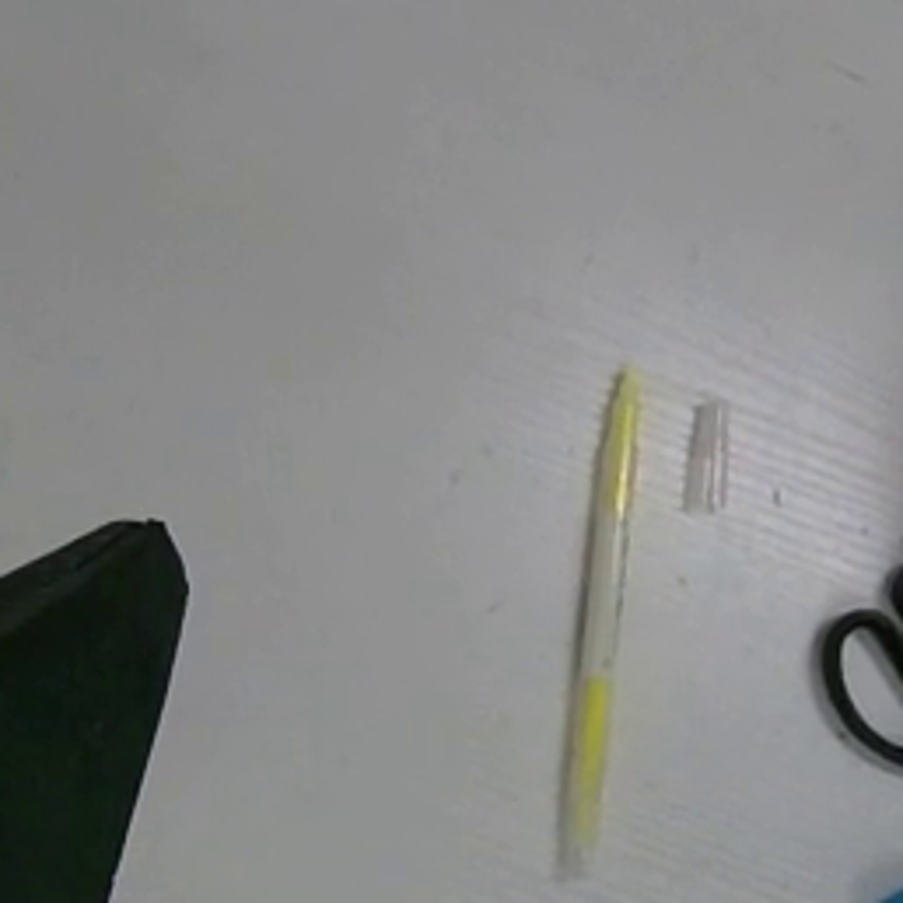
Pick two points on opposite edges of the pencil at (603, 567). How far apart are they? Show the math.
Real size ≈ 14.5 cm
Edges: (573, 874), (624, 369)
Size in pixels = √((624 − 573)² + (874 − 369)²) = 508 px
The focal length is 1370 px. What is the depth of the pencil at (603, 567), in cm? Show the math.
Distance = focal length × real size / size in pixels = 1370 × 14.5 / 508 = 39.1 cm
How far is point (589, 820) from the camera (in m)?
0.382
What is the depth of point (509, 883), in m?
0.374
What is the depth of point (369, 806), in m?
0.369
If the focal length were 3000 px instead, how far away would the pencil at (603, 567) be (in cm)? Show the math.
Distance = focal length × real size / size in pixels = 3000 × 14.5 / 508 = 85.6 cm
